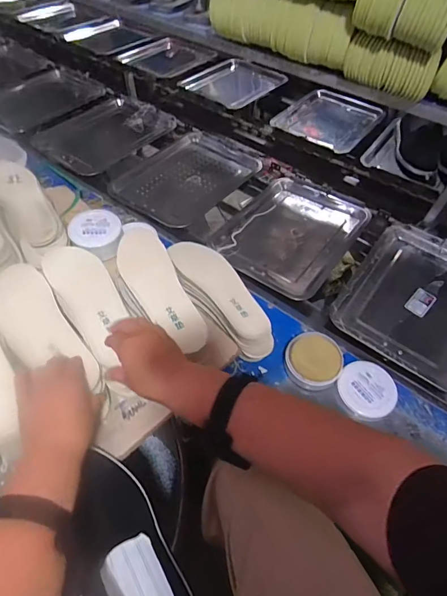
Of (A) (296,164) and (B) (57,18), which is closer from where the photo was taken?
(A) (296,164)

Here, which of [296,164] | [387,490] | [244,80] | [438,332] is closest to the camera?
[387,490]

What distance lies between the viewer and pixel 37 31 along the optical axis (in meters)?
1.588

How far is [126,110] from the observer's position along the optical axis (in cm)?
116.0

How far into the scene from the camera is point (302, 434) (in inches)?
13.90

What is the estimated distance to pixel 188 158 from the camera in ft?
3.391

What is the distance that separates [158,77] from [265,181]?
2.309ft

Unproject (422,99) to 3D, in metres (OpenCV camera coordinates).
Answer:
(0.299, -0.298, 0.552)

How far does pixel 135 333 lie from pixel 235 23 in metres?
0.562

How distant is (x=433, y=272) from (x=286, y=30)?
0.567 meters

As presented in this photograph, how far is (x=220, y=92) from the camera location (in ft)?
8.169

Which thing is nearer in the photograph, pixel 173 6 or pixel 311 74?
pixel 311 74

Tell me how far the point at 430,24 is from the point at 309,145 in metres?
0.641

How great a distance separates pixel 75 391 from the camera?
1.401 ft

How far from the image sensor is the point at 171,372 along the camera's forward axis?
42.4 centimetres

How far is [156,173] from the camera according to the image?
0.969 m

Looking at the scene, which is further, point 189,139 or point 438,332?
point 189,139

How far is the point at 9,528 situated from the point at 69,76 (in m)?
1.433

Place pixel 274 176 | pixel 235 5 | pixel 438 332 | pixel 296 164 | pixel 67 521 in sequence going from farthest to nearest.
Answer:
pixel 296 164 > pixel 274 176 > pixel 438 332 > pixel 235 5 > pixel 67 521

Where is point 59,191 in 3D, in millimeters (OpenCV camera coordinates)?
(-376, -245, 845)

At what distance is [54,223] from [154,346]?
38.3 centimetres

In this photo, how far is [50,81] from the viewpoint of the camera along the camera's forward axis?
128.7 cm

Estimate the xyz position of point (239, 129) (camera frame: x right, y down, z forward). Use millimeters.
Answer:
(52, -542, 1184)
